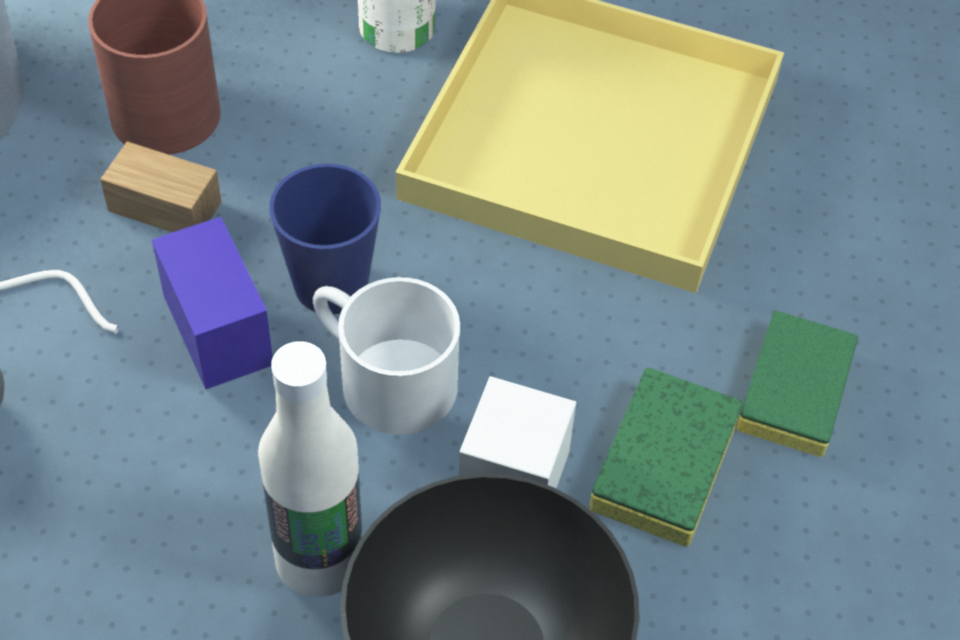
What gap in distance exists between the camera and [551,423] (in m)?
1.07

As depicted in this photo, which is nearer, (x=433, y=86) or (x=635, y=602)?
(x=635, y=602)

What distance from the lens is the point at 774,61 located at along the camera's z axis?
4.407ft

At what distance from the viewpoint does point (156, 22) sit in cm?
129.3

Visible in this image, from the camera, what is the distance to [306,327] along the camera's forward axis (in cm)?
119.5

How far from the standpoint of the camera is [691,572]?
1.08 metres

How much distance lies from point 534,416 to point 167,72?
40.4 centimetres

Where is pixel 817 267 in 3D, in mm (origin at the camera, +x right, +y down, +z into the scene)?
(264, -41, 1244)

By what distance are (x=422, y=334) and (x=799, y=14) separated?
1.616 ft

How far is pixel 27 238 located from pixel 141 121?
0.420 feet

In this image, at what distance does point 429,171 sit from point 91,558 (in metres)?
0.41

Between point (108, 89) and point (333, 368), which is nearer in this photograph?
point (333, 368)

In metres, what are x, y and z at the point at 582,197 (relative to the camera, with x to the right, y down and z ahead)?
(0.082, -0.098, 1.276)

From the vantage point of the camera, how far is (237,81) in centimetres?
134.4

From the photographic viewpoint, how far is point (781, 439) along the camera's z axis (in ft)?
3.74

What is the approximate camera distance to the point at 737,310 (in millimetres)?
1217

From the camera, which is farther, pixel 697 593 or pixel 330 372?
pixel 330 372
